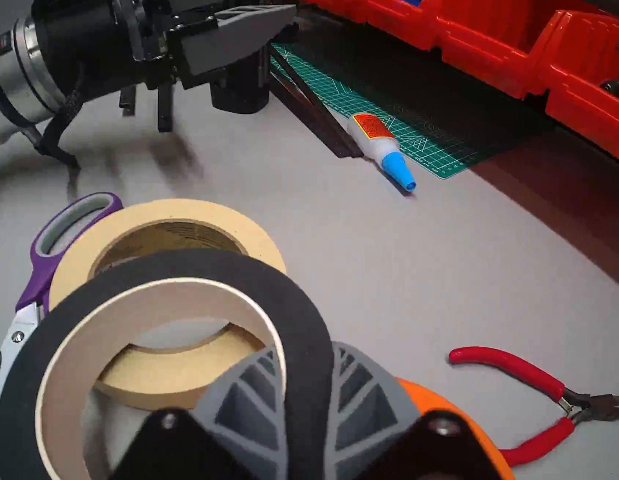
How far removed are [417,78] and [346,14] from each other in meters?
0.16

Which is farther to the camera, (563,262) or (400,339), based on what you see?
(563,262)

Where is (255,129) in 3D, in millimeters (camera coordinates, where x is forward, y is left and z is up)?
(350, 53, 110)

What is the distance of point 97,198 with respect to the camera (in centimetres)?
24.1

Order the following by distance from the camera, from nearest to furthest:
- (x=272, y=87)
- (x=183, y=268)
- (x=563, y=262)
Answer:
(x=183, y=268) → (x=563, y=262) → (x=272, y=87)

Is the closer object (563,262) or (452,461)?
(452,461)

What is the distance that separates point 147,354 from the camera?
14.3 cm

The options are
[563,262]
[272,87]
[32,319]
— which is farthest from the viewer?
[272,87]

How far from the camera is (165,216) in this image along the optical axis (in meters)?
0.20

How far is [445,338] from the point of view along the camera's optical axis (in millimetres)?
197

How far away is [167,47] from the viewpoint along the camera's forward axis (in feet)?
0.65

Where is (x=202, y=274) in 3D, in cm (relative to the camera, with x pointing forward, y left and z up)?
(13.5, 4.1, -1.3)

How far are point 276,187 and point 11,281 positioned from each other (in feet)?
0.63

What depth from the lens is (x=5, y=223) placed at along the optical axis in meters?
0.23

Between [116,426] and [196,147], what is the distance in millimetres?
240

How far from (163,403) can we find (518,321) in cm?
20.3

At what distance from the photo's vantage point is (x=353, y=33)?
0.65 meters

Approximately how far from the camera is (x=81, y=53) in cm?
20.7

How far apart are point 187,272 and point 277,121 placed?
26.7 centimetres

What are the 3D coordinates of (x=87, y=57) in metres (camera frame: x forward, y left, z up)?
(0.209, 0.142, 0.119)

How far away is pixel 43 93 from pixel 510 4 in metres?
0.39

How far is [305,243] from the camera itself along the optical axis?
24.2 centimetres

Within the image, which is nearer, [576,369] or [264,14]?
[576,369]
